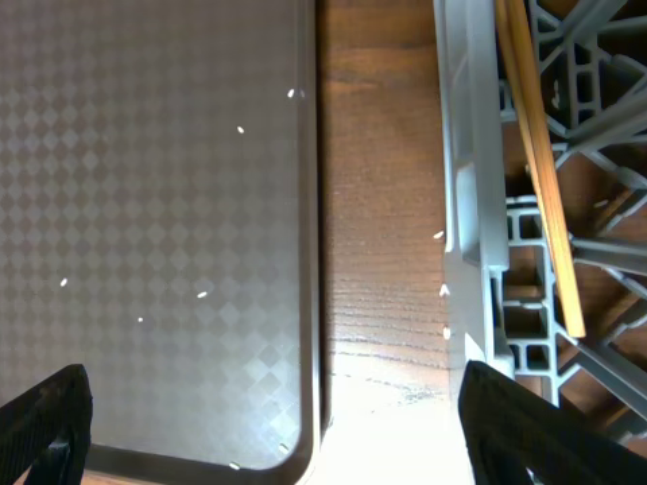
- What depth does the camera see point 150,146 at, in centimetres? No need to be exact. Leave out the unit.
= 29
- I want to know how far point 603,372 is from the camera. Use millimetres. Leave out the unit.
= 217
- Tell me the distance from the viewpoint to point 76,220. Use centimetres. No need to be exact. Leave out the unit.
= 30
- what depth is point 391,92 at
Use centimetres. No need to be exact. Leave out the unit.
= 26
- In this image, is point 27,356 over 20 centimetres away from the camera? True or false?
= true
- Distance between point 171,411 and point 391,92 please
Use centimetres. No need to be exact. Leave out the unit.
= 25
